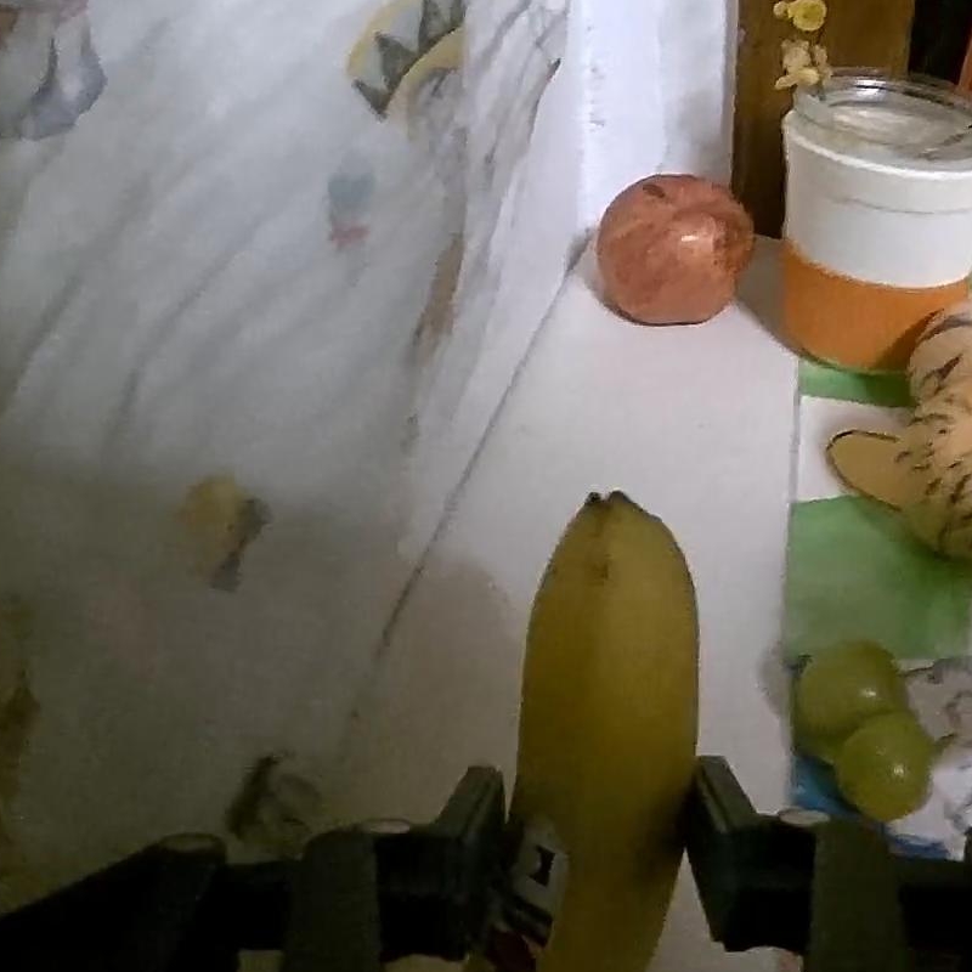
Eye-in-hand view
To bring the camera into contact with one of the banana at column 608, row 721 or the brownish round fruit at column 676, row 238, which needs more travel? -> The brownish round fruit.
For the brownish round fruit at column 676, row 238 to be kept by the crop, which half of the frame should be trimmed off, right or left? -> Left.
